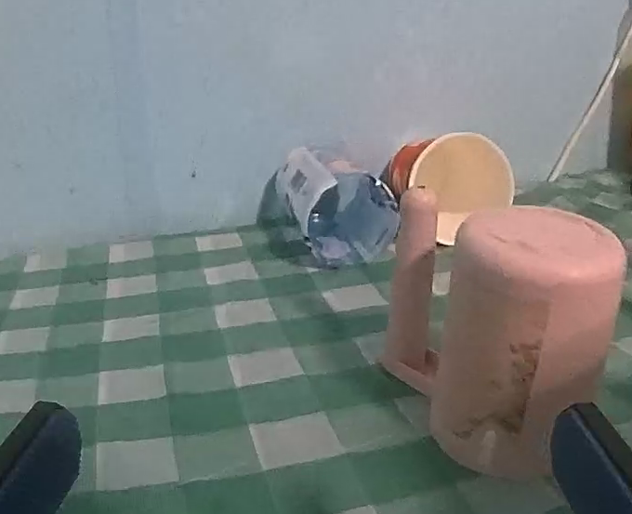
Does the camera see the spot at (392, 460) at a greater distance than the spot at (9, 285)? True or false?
False.
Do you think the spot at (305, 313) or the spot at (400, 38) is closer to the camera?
The spot at (305, 313).
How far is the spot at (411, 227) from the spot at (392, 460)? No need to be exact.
10 centimetres.
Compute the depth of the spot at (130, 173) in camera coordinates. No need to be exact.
44 centimetres.
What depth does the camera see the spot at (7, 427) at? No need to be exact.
24 centimetres.
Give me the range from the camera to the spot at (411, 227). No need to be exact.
26 centimetres.
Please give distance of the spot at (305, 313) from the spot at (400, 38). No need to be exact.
27 centimetres.
